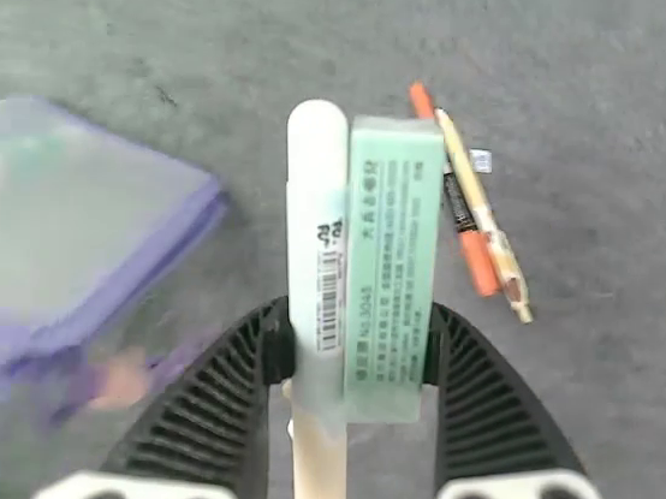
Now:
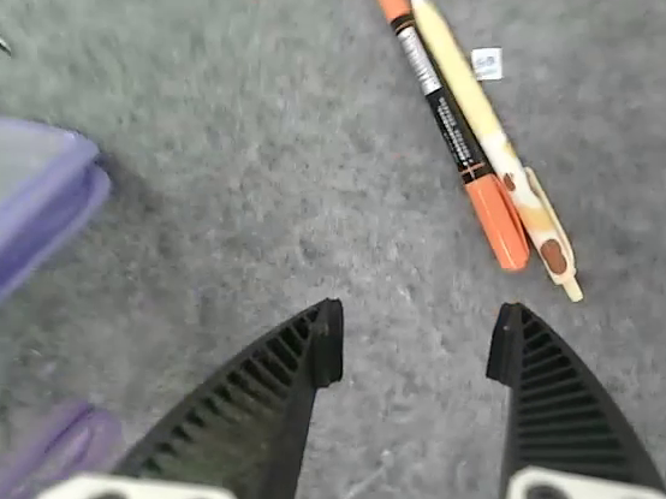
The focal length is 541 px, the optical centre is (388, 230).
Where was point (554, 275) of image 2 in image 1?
[512, 303]
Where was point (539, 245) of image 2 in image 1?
[504, 281]
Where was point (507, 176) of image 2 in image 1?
[487, 233]
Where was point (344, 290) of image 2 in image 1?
hidden
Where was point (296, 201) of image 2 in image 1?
hidden
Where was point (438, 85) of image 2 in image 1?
[449, 170]
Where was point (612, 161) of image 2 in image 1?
[555, 234]
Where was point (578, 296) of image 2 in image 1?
[528, 319]
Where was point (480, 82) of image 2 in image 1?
[477, 172]
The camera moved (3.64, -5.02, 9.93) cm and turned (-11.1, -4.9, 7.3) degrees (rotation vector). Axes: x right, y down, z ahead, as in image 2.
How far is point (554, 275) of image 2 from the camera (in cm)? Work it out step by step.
Same point in image 1: (512, 303)
Lens distortion: small
With the camera's turn undone = (512, 303) rotated by (11.1, 4.9, -7.3) degrees = (563, 179)
Shift in y = 179 - 275 = -96 px
Pixels from centre = 179 - 230 = -51 px
Depth = (focal length * move down - pixels from centre * move ahead) / shift = (541 * (-5.02) - (-51) * 9.93) / (-96) = (-2715.82 - (-506.43)) / (-96) = -2209.39 / (-96) = 23.0 cm
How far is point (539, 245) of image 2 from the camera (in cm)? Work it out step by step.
Same point in image 1: (504, 281)
Lens distortion: small
With the camera's turn undone = (504, 281) rotated by (11.1, 4.9, -7.3) degrees = (553, 157)
Shift in y = 157 - 245 = -88 px
Pixels from centre = 157 - 230 = -73 px
Depth = (focal length * move down - pixels from centre * move ahead) / shift = (541 * (-5.02) - (-73) * 9.93) / (-88) = (-2715.82 - (-724.89)) / (-88) = -1990.93 / (-88) = 22.6 cm
